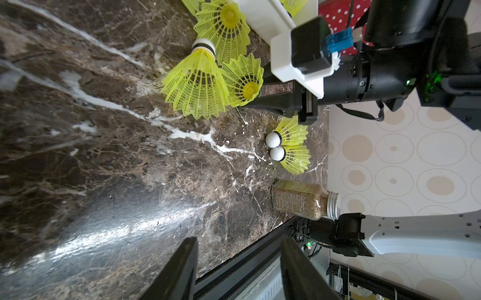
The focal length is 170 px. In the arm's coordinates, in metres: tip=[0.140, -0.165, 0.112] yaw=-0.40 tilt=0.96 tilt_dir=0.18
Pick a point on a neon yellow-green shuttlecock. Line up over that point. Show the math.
Neon yellow-green shuttlecock: at (243, 72)
Spot straight below the gripper: (154, 204)
Offset right in the image ≈ 0.089 m
Offset up in the image ≈ 0.139 m
Image right, in the arm's axes = (cos(yaw), sin(yaw)) = (cos(-0.40), sin(-0.40)) = (0.921, -0.389)
Image up, in the arm's axes = (-sin(yaw), cos(yaw)) = (0.389, 0.921)
Move = offset right · image right + offset up · image up = 0.089 · (0.921, -0.389) + 0.139 · (0.389, 0.921) = (0.136, 0.093) m
New position = tip + move = (0.140, -0.165) + (0.136, 0.093) = (0.276, -0.072) m
Length of the move = √(0.136² + 0.093²) = 0.165 m
Lined up already (within 0.02 m)? 0.165 ≥ 0.02, so no
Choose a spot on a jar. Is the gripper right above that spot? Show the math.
Jar: at (301, 199)
Spot straight below the gripper: (154, 204)
Offset right in the image ≈ 0.228 m
Offset up in the image ≈ -0.034 m (measured in the arm's xy plane; from this camera angle, the point appears above the landing spot)
Image right, in the arm's axes = (cos(yaw), sin(yaw)) = (cos(-0.40), sin(-0.40)) = (0.921, -0.389)
Image up, in the arm's axes = (-sin(yaw), cos(yaw)) = (0.389, 0.921)
Move = offset right · image right + offset up · image up = 0.228 · (0.921, -0.389) + (-0.034) · (0.389, 0.921) = (0.197, -0.120) m
New position = tip + move = (0.140, -0.165) + (0.197, -0.120) = (0.337, -0.285) m
Length of the move = √(0.197² + (-0.120)²) = 0.231 m
Lined up (within 0.02 m)? 0.231 ≥ 0.02, so no
